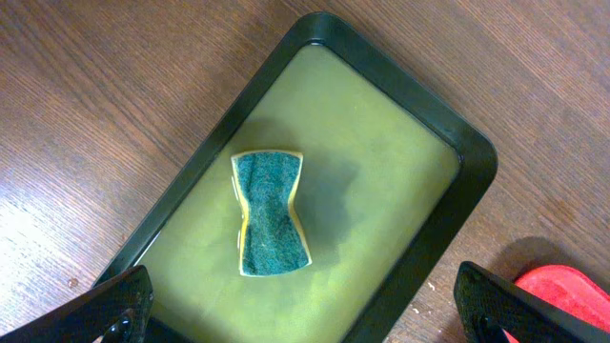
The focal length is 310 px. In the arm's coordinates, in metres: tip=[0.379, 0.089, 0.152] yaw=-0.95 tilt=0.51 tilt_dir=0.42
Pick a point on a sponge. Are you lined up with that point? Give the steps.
Sponge: pixel (274, 251)
Going straight down, the gripper lands at: (284, 224)
Offset right in the picture: about -0.007 m
Offset up in the picture: about -0.018 m
Picture right, in the arm's axes = (cos(yaw), sin(yaw)) = (cos(-0.95), sin(-0.95)) = (0.582, -0.813)
Picture up, in the arm's axes = (-sin(yaw), cos(yaw)) = (0.813, 0.582)
Move = offset right * picture right + offset up * picture up = -0.007 * (0.582, -0.813) + (-0.018) * (0.813, 0.582) = (-0.019, -0.005) m
Target = tip + move = (0.379, 0.089) + (-0.019, -0.005) = (0.360, 0.084) m
Distance to move = sqrt((-0.019)^2 + (-0.005)^2) = 0.01965 m
Lined up (within 0.02 m)? 0.01965 < 0.02, so yes
